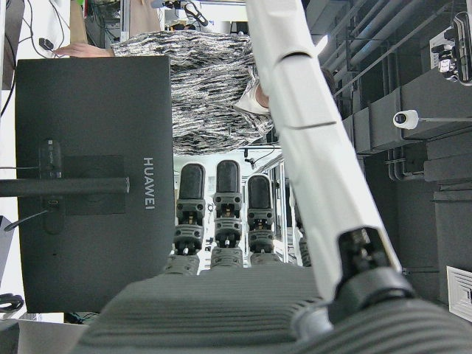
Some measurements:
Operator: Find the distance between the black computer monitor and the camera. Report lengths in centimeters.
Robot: 70.3 cm.
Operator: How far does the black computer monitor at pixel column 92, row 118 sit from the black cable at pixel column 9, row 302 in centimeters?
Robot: 41.8 cm.
